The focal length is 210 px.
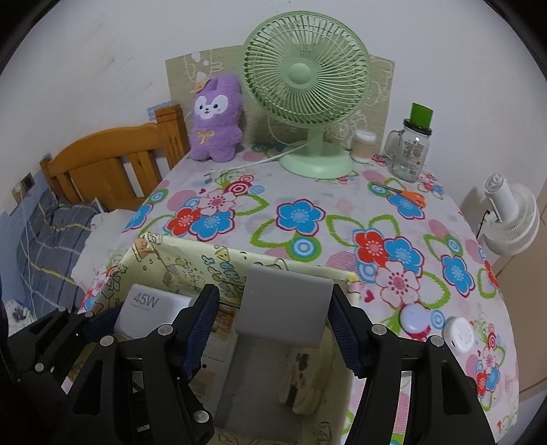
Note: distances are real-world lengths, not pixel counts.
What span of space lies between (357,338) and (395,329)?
0.18 meters

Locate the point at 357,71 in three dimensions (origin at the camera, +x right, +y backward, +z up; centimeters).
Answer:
(12.7, -22.4, 24.3)

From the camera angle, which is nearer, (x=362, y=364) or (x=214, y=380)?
(x=362, y=364)

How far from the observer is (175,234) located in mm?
313

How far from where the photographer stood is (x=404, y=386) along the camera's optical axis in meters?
0.15

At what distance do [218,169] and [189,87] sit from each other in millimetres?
271

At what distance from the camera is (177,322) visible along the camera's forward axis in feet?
0.26

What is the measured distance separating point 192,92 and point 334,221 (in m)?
0.49

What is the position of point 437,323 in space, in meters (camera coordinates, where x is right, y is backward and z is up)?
(0.214, -0.190, -0.115)

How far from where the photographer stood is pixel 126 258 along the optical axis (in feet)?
0.51

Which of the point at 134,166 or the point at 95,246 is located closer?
the point at 95,246

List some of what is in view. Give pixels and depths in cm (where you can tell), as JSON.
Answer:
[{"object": "flower-print table", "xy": [307, 212], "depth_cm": 34.1}, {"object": "grey charger", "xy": [283, 308], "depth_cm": 10.1}, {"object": "purple plush", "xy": [215, 119], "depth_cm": 41.4}, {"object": "green fan", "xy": [304, 85], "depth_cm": 25.7}, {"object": "glass jar", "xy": [410, 150]}, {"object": "box", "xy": [191, 263], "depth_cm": 17.9}]

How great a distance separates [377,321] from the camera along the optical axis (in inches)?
8.16

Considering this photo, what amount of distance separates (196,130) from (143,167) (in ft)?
0.97

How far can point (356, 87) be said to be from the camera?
0.25 m

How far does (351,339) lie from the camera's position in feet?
0.24

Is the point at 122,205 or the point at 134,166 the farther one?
the point at 122,205

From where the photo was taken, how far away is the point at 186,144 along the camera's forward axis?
0.54 metres
